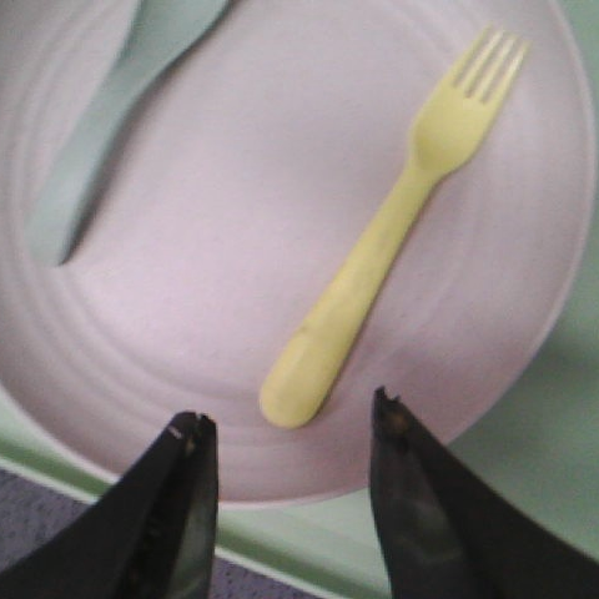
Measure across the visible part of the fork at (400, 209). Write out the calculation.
Physical span ≈ 16.6 cm
Opposite edges: (271, 422), (507, 33)
Span in the image = √((507 − 271)² + (422 − 33)²) = 455 px
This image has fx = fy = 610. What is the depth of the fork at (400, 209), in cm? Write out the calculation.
Distance = focal length × physical span ÷ span in the image = 610 × 16.6 ÷ 455 = 22.3 cm
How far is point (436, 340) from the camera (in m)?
0.229
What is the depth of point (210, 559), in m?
0.107
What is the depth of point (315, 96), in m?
0.236
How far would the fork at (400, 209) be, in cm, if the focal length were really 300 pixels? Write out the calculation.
Distance = focal length × physical span ÷ span in the image = 300 × 16.6 ÷ 455 = 10.9 cm
